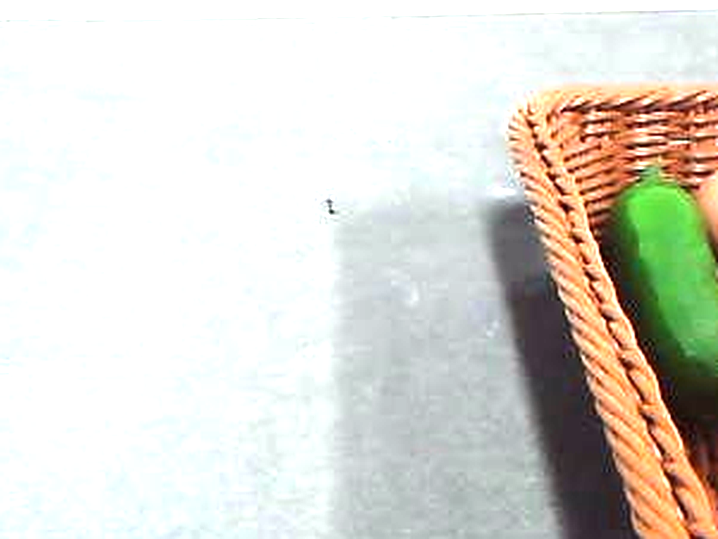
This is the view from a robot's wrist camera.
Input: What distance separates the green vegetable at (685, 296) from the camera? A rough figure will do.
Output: 347 mm
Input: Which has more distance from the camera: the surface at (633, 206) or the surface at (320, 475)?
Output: the surface at (633, 206)
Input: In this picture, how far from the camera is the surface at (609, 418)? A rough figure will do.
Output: 251 mm
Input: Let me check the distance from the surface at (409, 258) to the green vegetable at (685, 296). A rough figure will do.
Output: 124 mm
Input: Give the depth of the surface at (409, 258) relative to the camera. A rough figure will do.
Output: 440 mm
